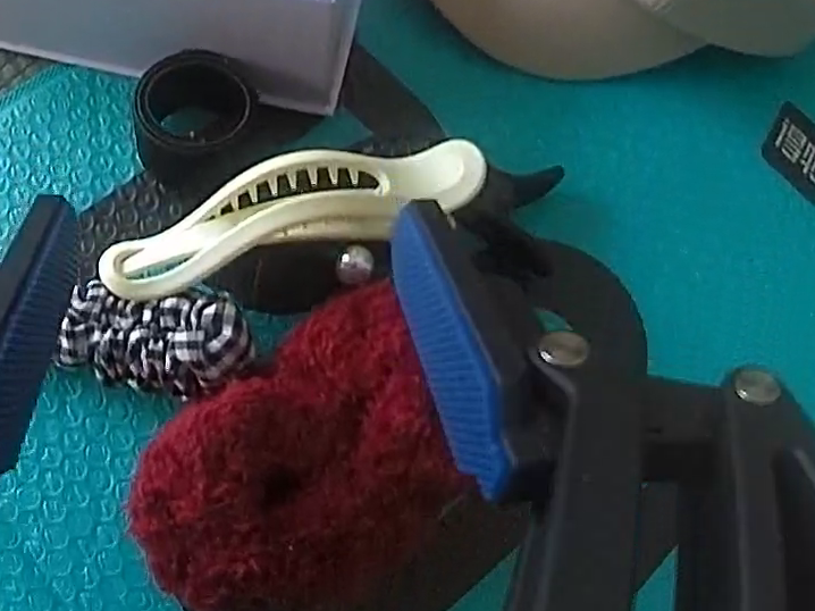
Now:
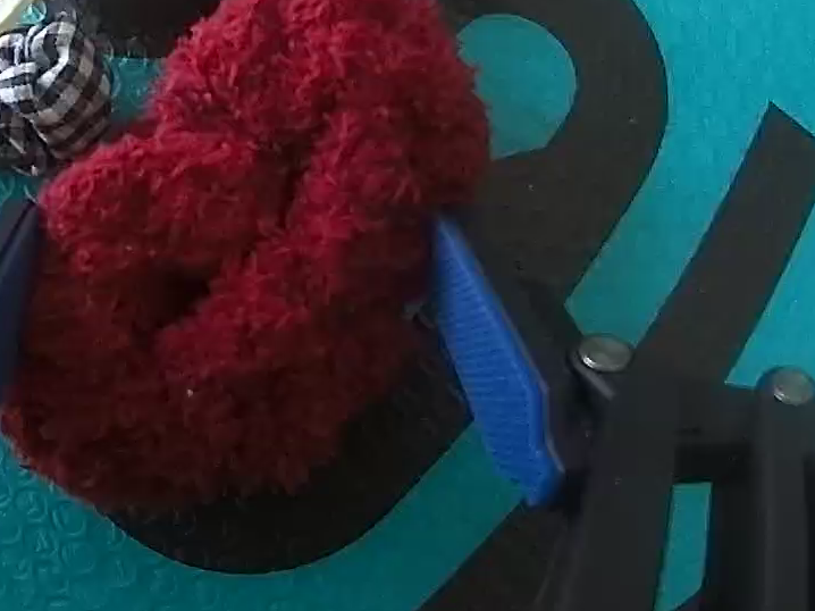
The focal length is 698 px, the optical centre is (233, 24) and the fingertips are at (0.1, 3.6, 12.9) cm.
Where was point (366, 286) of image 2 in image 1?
[397, 488]
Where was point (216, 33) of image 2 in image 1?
[322, 320]
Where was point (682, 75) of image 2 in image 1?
[659, 362]
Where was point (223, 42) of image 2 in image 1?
[326, 327]
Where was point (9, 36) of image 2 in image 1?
[176, 299]
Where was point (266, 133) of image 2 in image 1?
[348, 388]
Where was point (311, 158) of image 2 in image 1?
[369, 405]
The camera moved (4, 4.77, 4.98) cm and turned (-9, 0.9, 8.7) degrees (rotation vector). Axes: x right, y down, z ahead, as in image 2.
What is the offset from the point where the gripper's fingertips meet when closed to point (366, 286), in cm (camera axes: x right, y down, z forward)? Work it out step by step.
In image 1: (397, 488)
Lens distortion: too large to triangulate
Depth ~ 10.6 cm
Right of the camera ~ 2.2 cm
Down from the camera ~ 4.2 cm
From the fingertips = (right, down, depth) - fingertips = (2.2, 4.2, 10.6) - (0.1, 3.6, 12.9) = (2.1, 0.6, -2.3) cm
Between the fingers? maybe
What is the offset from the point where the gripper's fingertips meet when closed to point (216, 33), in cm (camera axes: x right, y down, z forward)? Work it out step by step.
In image 1: (322, 320)
Lens distortion: too large to triangulate
Depth ~ 12.0 cm
Right of the camera = (x - centre x) * depth / focal length = (216 - 233) * 12.0 / 698 = -0.3 cm
Down from the camera = (y - centre y) * depth / focal length = (33 - 24) * 12.0 / 698 = 0.2 cm
From the fingertips = (right, down, depth) - fingertips = (-0.3, 0.2, 12.0) - (0.1, 3.6, 12.9) = (-0.4, -3.4, -0.9) cm
Between the fingers? no
